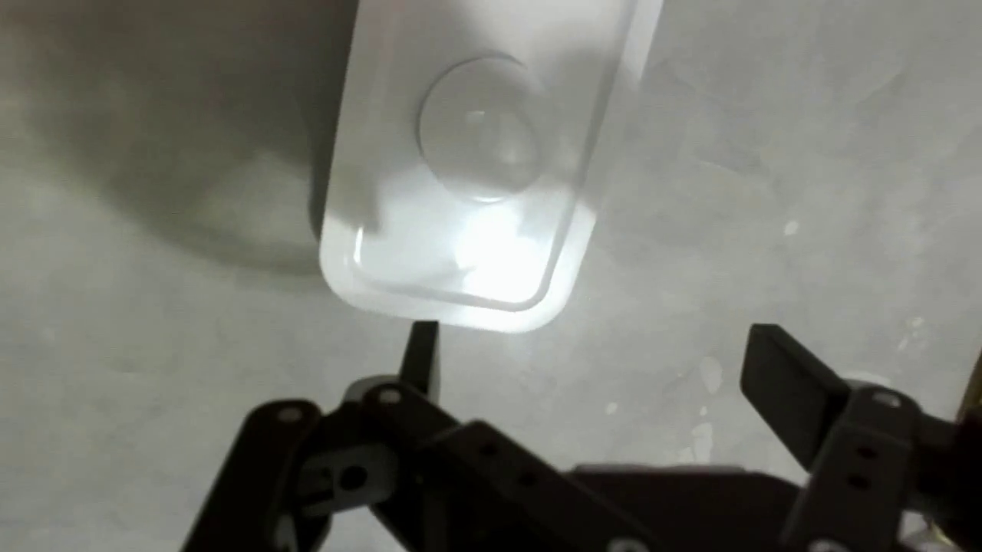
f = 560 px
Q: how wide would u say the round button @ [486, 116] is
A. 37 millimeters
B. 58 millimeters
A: B.
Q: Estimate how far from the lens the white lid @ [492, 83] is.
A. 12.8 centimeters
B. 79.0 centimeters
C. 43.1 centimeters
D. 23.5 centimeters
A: D.
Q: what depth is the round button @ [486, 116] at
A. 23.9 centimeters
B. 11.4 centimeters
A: A.
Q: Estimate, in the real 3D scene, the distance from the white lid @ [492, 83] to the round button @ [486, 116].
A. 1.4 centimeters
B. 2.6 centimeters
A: A.
